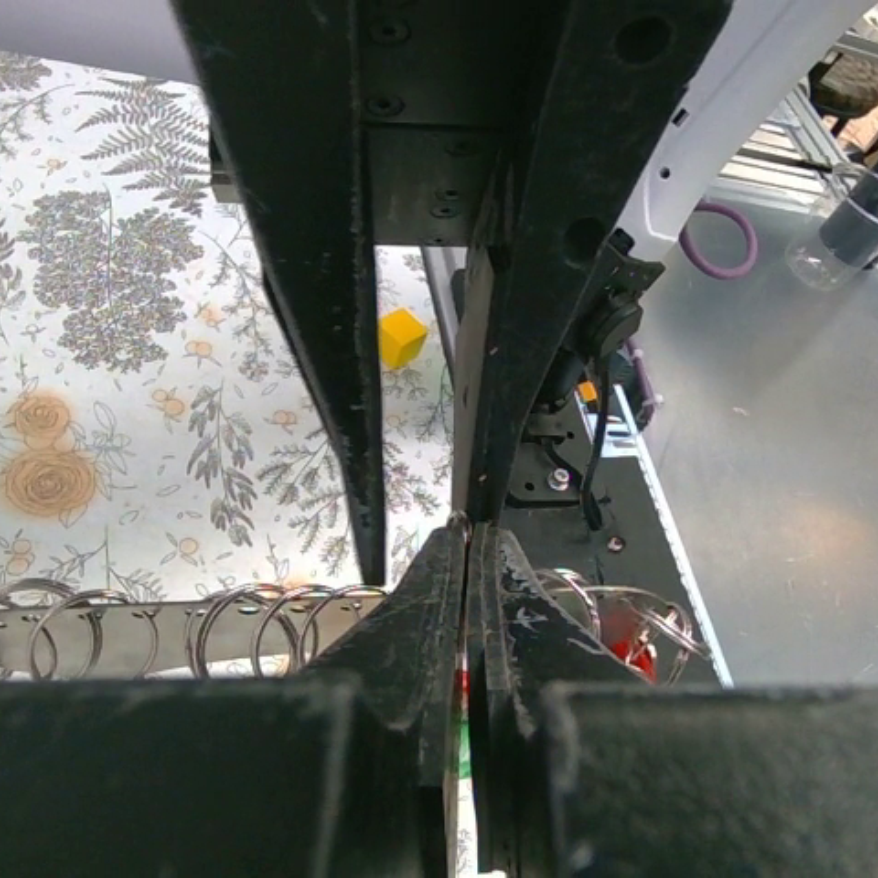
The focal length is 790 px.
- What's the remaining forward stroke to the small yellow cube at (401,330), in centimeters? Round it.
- About 30cm.
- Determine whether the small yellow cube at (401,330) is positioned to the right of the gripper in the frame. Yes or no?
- no
